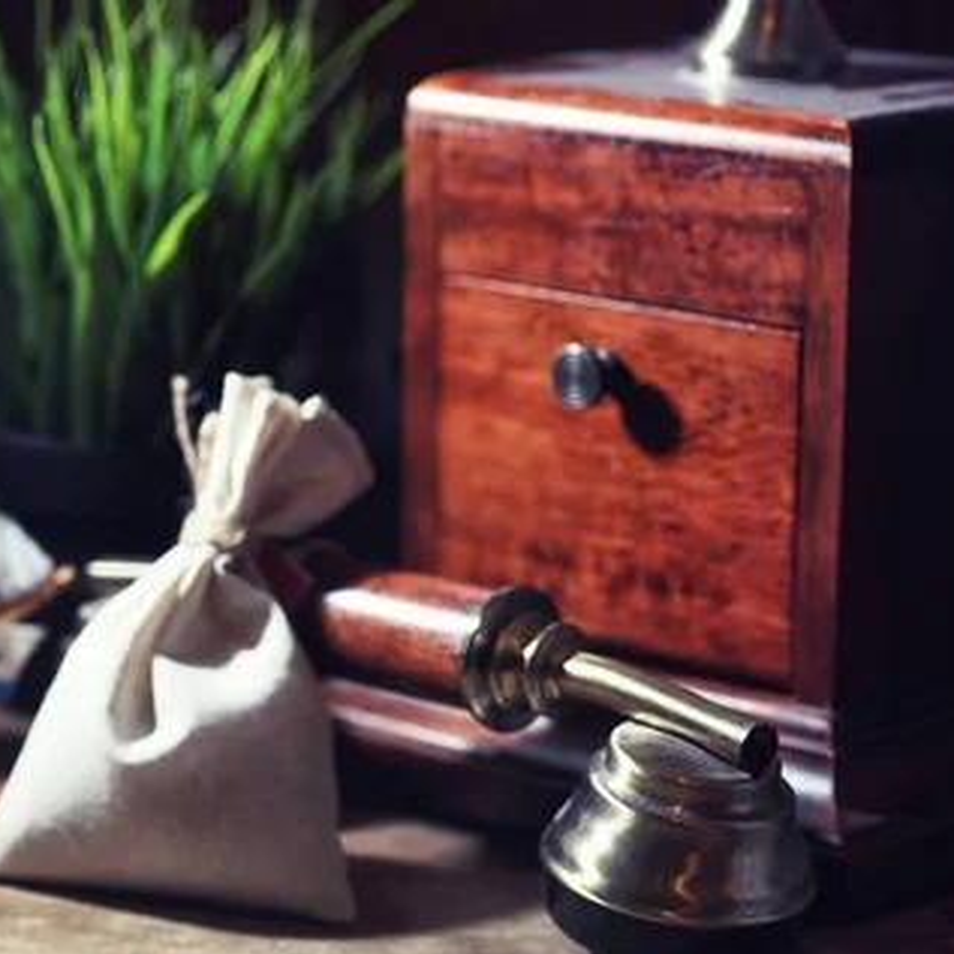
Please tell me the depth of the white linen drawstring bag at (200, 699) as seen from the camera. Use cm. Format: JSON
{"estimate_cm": 96.8}
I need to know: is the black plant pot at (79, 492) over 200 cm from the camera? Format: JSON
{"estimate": false}
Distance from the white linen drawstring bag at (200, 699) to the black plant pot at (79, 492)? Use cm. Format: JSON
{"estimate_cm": 11.3}
